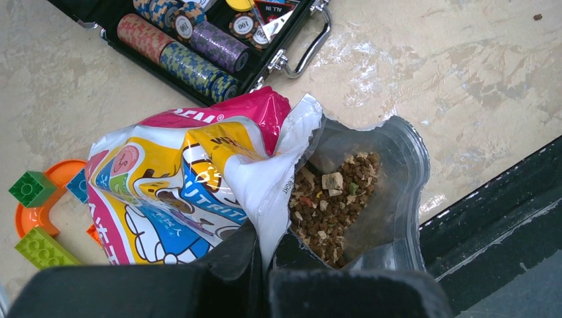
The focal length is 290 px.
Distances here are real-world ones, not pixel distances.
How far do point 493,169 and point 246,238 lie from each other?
1.305ft

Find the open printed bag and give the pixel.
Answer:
[179,172]

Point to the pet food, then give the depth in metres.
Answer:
(331, 205), 0.288 metres

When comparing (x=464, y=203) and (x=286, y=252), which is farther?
(x=464, y=203)

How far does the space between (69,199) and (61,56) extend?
201mm

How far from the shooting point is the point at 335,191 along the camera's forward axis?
0.28 metres

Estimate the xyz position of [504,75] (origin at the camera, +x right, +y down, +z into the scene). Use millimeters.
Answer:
(299, -117, 386)

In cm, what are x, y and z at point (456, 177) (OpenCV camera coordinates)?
(22.4, 2.1, 37.1)

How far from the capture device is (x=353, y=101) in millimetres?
384

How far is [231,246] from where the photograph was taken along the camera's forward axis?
0.293 ft

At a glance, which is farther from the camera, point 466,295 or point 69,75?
point 69,75

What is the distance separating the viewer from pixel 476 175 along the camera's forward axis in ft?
1.22

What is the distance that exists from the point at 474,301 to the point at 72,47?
629 millimetres

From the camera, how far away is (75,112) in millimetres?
386

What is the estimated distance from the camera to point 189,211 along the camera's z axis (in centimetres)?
13.7

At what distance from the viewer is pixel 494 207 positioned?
36.2 cm

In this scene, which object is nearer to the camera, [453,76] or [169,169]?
[169,169]

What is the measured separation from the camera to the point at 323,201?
0.29 meters

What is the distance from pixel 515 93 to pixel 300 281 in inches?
18.90
